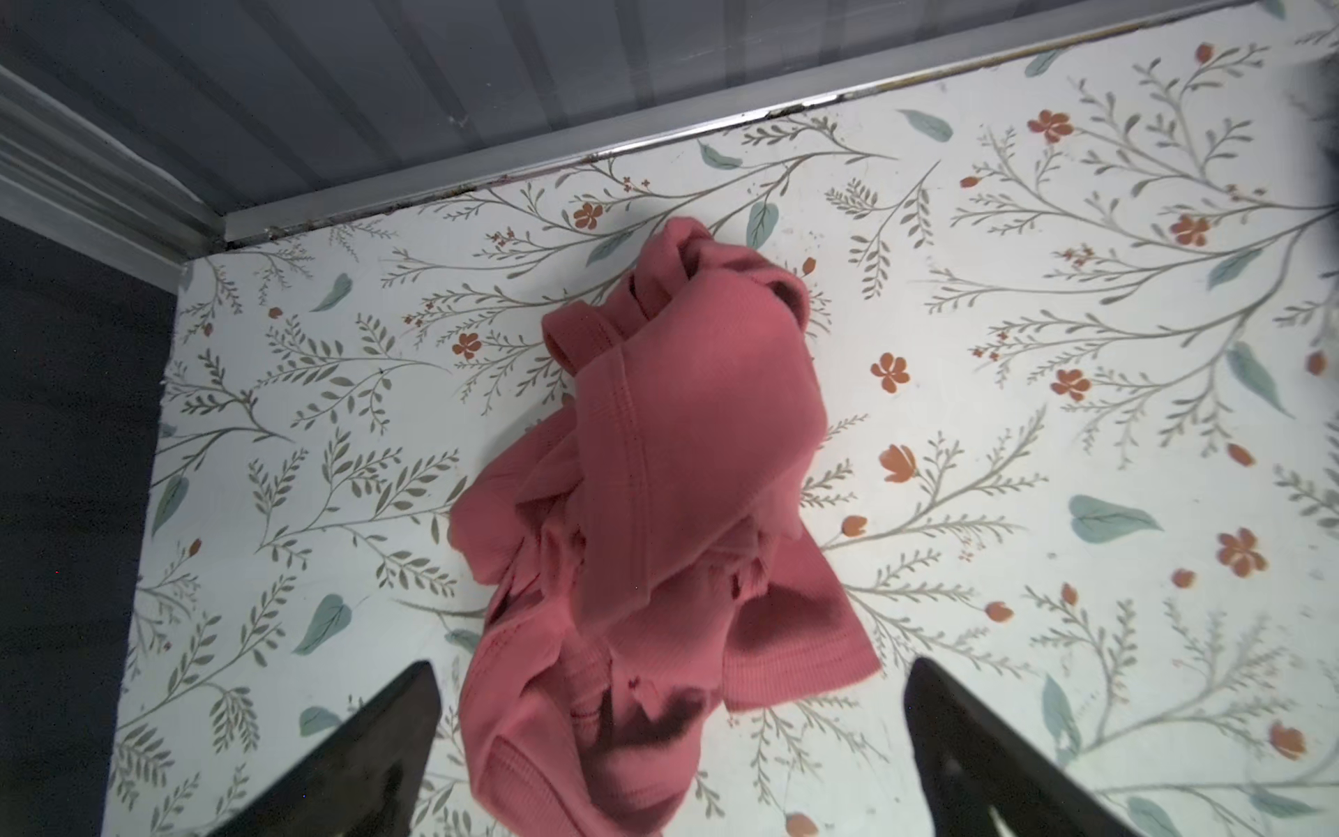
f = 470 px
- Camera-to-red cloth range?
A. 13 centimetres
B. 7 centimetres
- A. 13 centimetres
